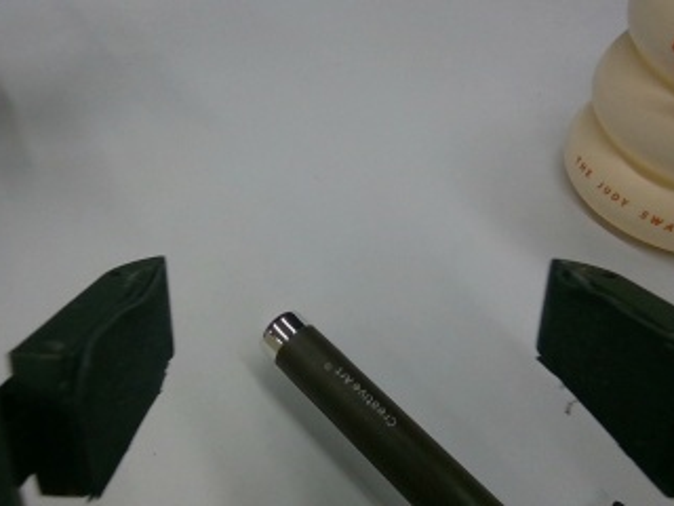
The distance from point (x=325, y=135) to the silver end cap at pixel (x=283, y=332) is 13.7 cm.
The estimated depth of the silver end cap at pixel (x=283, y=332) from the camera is 15.7 cm.
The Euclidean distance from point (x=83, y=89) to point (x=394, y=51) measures 20.9 cm.
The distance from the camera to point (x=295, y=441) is 15.5 cm.
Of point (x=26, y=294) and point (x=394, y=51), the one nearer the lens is point (x=26, y=294).
